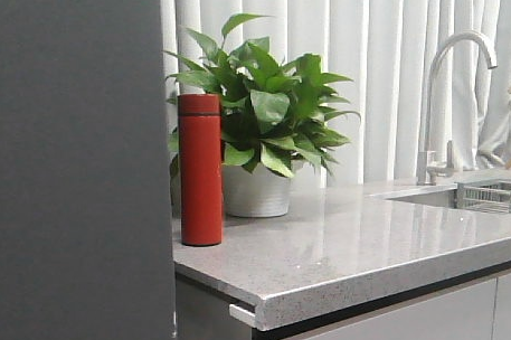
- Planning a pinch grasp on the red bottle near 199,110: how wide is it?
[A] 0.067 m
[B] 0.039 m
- [A] 0.067 m
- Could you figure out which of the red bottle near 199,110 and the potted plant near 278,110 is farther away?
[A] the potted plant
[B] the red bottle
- [A] the potted plant
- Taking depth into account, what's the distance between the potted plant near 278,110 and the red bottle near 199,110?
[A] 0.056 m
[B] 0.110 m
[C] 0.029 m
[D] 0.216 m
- [D] 0.216 m
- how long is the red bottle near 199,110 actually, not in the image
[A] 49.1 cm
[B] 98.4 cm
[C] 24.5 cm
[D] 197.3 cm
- [C] 24.5 cm
